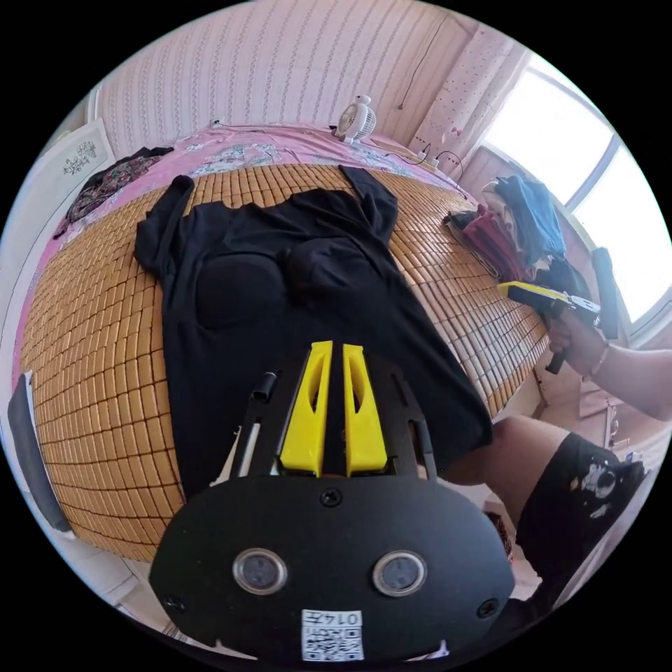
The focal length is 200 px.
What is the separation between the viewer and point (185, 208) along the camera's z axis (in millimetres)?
421

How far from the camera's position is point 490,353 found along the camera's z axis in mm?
450

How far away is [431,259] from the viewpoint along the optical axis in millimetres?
542

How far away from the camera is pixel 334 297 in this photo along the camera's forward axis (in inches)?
14.40

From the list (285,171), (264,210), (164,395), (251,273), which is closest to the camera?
(164,395)

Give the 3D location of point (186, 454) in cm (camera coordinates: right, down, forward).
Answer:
(-22.9, 16.9, 21.6)

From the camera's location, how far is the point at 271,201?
0.49 metres

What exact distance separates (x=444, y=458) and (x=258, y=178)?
3.309ft

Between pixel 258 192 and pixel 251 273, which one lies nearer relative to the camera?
pixel 251 273

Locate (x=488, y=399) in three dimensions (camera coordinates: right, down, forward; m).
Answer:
(0.374, 0.139, 0.390)

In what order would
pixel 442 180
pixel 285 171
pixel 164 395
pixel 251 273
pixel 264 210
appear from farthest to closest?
pixel 442 180, pixel 285 171, pixel 264 210, pixel 251 273, pixel 164 395

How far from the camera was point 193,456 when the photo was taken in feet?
0.72

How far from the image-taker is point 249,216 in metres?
0.44

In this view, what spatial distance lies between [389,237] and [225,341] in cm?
50.3

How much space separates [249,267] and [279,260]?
6.5cm

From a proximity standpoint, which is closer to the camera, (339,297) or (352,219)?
(339,297)

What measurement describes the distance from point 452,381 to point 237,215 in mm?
665

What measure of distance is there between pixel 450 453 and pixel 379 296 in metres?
0.35

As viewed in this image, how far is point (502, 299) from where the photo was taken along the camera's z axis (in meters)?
0.58

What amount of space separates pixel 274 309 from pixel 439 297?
41.6cm

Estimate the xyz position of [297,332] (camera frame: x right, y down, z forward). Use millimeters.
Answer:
(-69, -19, 338)

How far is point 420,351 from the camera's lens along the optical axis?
0.38m
